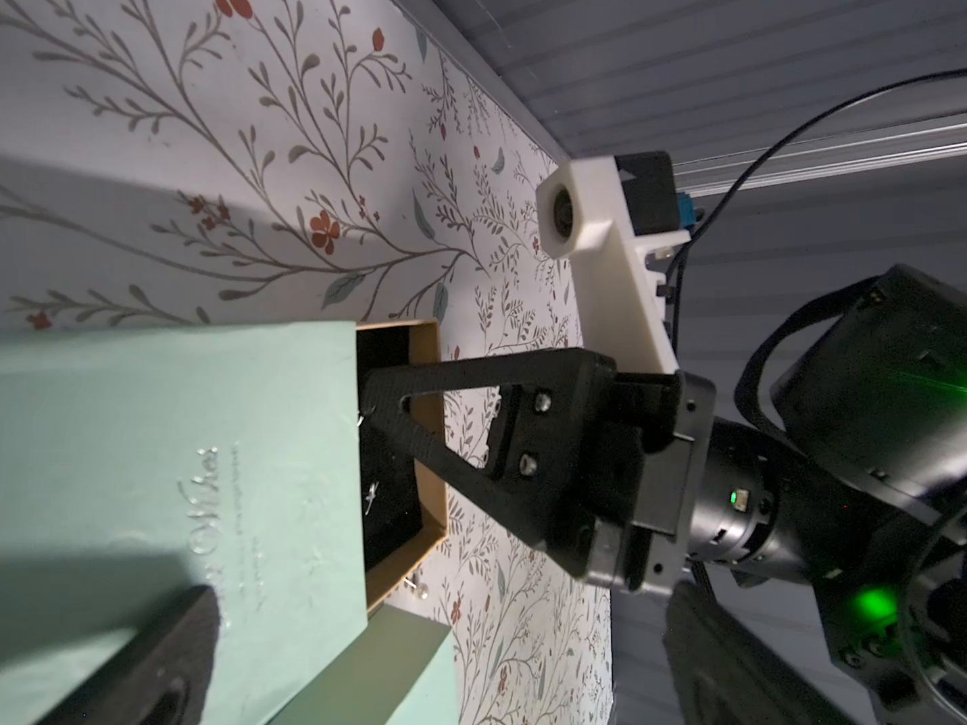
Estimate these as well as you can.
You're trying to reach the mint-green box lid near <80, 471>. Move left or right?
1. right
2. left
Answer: 2
